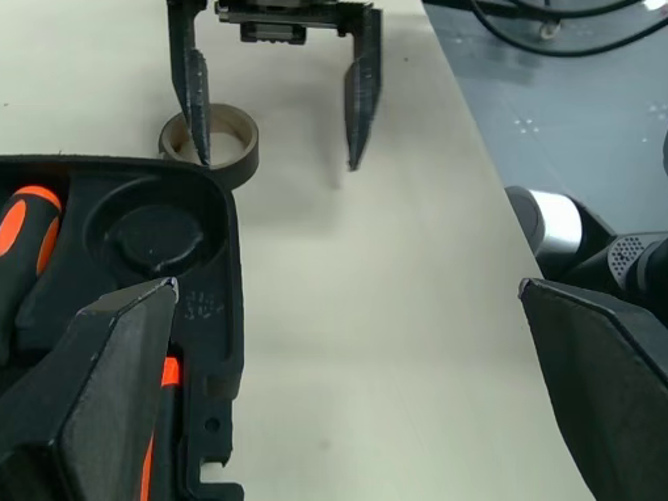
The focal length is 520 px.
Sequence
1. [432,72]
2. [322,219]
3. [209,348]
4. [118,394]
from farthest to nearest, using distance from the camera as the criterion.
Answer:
[432,72], [322,219], [209,348], [118,394]

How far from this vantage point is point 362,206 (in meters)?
0.256

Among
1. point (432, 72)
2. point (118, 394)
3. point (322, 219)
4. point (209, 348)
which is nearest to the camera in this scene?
point (118, 394)

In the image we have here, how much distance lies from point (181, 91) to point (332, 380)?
0.468 feet

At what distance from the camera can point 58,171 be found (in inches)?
8.78

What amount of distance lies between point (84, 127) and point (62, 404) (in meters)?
0.246

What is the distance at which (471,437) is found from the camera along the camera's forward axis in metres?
0.189

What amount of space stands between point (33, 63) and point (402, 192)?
0.227m

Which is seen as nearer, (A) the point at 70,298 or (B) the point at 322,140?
(A) the point at 70,298

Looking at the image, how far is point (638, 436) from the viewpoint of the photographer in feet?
0.229

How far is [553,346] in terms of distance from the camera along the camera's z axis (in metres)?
0.094

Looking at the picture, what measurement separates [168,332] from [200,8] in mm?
183

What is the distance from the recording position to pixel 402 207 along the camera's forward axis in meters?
0.258

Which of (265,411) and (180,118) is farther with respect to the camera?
(180,118)

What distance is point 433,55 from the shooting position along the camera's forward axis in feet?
1.136

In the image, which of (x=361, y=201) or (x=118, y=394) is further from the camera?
(x=361, y=201)

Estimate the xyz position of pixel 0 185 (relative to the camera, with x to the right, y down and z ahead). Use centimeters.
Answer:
(-14.6, -2.9, 22.0)

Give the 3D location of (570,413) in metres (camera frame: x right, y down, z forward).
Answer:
(0.039, 0.027, 0.087)

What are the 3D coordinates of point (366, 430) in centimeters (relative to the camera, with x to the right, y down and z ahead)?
(1.2, 6.6, 18.8)

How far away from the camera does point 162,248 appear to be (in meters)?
0.211

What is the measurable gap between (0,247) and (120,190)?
0.052 m

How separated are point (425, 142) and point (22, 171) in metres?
0.200

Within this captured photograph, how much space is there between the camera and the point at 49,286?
0.191m
